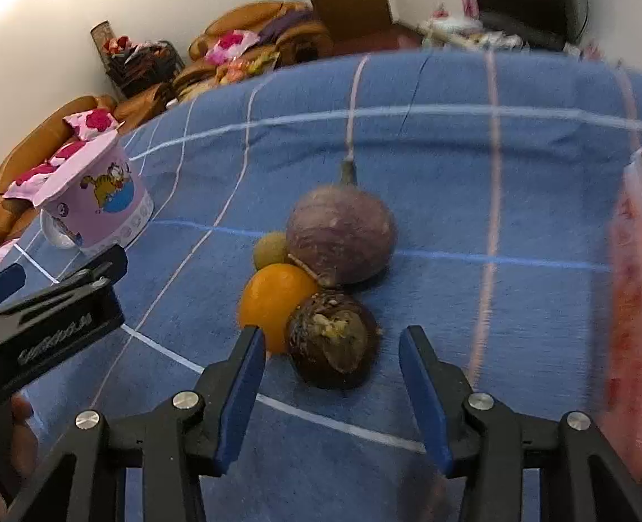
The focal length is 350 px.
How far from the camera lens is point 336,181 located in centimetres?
21.4

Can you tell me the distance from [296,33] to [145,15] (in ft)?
7.021

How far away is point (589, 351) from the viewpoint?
106mm

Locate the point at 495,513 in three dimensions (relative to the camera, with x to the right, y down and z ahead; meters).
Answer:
(0.028, 0.042, 0.040)

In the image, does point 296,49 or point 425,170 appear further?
point 296,49

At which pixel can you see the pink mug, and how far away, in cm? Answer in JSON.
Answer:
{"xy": [96, 196], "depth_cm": 23.2}

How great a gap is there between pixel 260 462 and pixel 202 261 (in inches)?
5.26

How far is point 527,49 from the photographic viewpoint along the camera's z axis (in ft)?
3.440

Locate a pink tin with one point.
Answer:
(635, 336)

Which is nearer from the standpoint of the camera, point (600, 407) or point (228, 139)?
point (600, 407)

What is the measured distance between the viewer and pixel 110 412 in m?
0.153

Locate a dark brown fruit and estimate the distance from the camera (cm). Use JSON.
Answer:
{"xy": [332, 339], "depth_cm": 11.9}

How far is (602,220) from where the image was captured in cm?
13.7

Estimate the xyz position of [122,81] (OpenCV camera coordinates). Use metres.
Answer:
(-2.313, -2.029, 3.084)

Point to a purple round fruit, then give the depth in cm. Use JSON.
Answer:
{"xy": [340, 235], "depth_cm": 13.9}

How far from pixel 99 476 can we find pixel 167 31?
4.537 metres

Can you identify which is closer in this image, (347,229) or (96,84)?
(347,229)

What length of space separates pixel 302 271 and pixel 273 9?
388.9 cm

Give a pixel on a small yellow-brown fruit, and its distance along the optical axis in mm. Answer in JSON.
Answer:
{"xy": [270, 249], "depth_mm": 171}

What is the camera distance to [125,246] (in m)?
0.268

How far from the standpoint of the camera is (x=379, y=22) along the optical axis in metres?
3.437

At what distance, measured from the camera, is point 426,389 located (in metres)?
0.079
